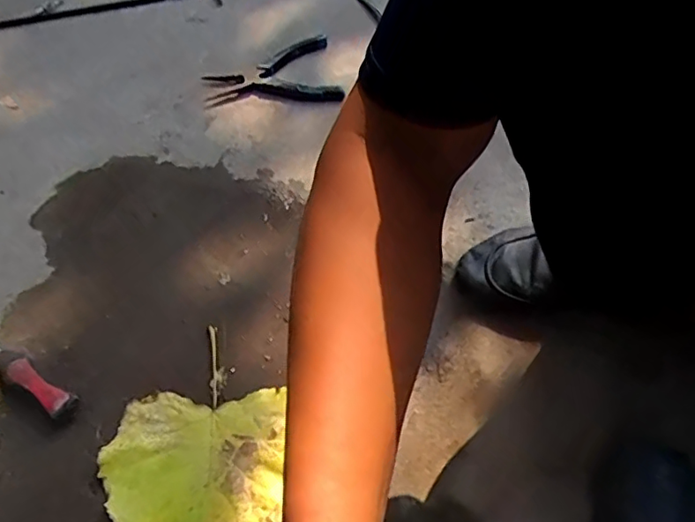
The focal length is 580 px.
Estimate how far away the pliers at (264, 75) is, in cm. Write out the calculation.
Edge pixels: (200, 79), (327, 41)
Actual size parallel to the image plane ~ 17.9 cm
Apparent size = sqrt((327 - 200)**2 + (79 - 41)**2) = 133 px
Depth = focal length * actual size / apparent size = 580 * 17.9 / 133 = 78.1 cm
